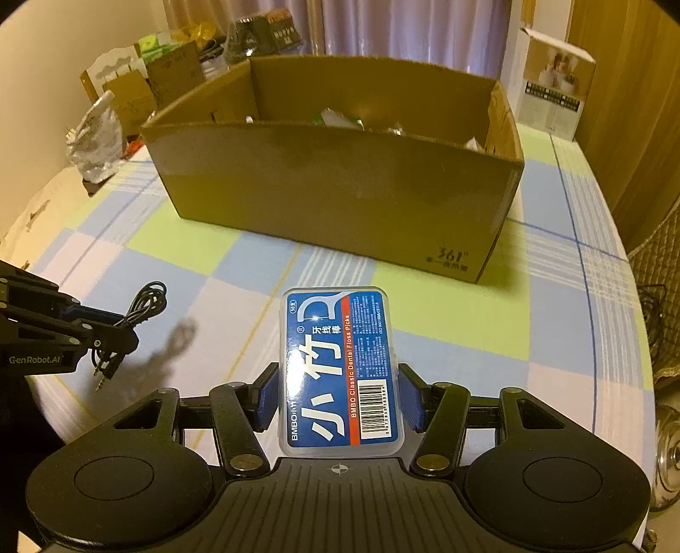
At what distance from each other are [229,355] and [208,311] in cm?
4.8

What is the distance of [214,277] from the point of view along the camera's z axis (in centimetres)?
27.5

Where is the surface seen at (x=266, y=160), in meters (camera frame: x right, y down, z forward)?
(-0.057, -0.099, 0.223)

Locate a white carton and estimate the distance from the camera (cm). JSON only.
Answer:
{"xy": [552, 85], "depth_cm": 35.8}

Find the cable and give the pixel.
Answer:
[144, 304]

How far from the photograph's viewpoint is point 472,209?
0.654 feet

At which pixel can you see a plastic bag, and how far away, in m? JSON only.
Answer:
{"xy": [98, 136], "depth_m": 0.794}

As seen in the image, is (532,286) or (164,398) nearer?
(164,398)

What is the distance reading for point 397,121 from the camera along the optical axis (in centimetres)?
35.6

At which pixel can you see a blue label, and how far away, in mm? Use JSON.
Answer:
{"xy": [340, 365], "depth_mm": 126}

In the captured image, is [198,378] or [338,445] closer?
[338,445]

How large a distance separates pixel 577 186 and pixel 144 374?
0.570 m

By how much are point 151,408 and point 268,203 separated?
219mm

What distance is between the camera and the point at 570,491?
3.7 cm

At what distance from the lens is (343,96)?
0.352 metres

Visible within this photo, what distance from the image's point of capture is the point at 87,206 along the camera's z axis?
36.5cm

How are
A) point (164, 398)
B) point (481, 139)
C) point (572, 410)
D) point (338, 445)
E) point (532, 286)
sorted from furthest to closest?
point (481, 139), point (532, 286), point (572, 410), point (338, 445), point (164, 398)

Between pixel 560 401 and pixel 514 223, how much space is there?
195mm

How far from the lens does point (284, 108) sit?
1.275 feet

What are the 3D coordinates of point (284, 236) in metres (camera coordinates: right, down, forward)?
(-0.053, -0.050, 0.294)

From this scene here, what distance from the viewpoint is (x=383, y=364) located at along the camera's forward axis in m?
0.126
